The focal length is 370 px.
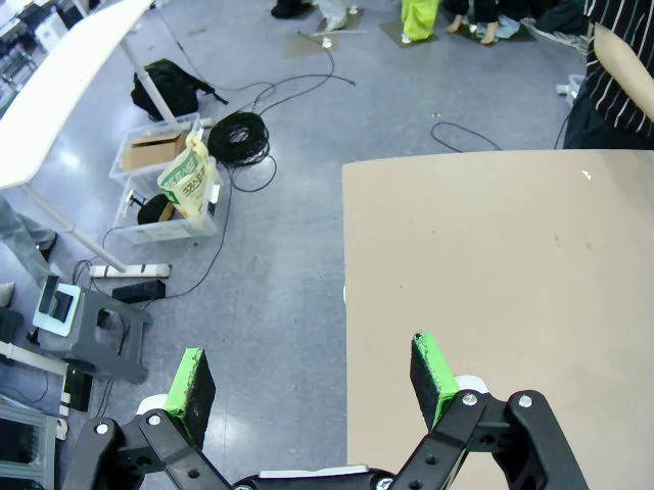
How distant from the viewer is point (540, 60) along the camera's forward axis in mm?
1861

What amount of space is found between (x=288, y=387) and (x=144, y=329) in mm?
765

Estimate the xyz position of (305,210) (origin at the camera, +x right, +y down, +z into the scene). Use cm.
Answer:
(-9.7, -17.6, 166.1)

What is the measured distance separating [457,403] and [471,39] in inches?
101.84

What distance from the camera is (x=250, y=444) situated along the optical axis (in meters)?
1.259

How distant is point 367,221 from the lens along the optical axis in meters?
0.550

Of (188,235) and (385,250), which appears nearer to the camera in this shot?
(385,250)

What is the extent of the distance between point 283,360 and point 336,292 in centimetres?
34.2

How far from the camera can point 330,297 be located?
146.1 cm

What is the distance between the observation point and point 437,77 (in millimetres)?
1905

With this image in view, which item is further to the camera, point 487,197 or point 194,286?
point 194,286

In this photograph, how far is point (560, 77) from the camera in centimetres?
177.6

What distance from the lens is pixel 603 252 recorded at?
0.449 m

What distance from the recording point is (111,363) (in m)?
1.324

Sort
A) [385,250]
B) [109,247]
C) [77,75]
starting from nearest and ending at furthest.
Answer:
1. [385,250]
2. [77,75]
3. [109,247]

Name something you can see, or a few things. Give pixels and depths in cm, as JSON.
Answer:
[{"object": "backpack", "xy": [174, 87], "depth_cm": 191.6}, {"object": "bin", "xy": [153, 230], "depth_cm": 169.3}]

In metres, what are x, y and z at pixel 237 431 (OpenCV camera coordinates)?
(-0.345, 0.704, 1.289)

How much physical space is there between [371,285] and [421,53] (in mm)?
2053
